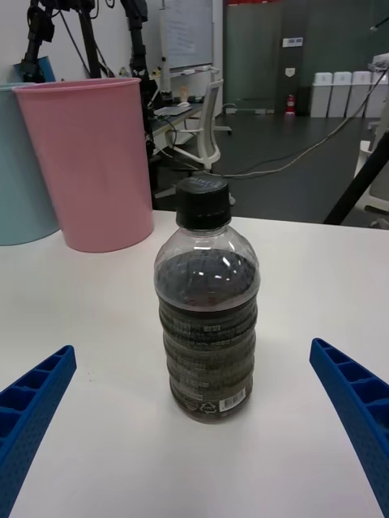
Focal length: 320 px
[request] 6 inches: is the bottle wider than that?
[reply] No.
